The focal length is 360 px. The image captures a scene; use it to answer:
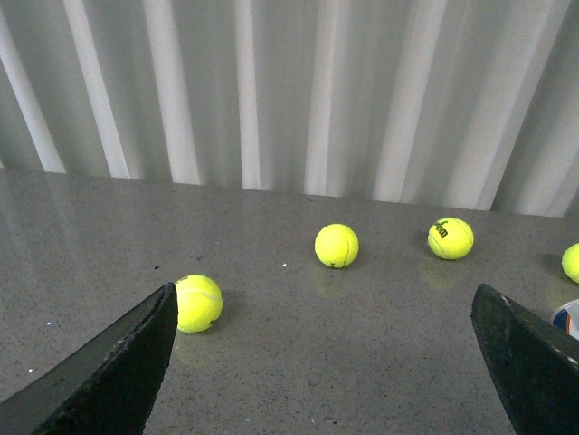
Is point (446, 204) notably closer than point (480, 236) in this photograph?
No

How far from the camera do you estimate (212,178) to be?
0.785m

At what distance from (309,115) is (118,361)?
2.132 feet

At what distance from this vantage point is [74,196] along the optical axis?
2.334 ft

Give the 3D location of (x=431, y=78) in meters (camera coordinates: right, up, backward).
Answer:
(0.246, 0.249, -0.617)

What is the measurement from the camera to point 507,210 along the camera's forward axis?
0.754 meters

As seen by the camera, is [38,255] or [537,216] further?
[537,216]

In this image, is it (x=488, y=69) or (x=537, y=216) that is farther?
(x=537, y=216)

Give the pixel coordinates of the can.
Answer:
(568, 319)

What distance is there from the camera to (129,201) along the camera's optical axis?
0.704 meters

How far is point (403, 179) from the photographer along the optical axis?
2.351ft

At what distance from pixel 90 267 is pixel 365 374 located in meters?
0.413

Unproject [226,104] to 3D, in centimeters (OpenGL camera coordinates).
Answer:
(-11.9, 22.6, -68.8)

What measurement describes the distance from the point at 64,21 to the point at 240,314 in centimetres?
62.0

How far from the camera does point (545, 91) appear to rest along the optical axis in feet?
2.053

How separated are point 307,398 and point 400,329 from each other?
157mm

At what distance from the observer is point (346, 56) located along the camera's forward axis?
0.612m

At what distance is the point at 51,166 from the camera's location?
0.830m
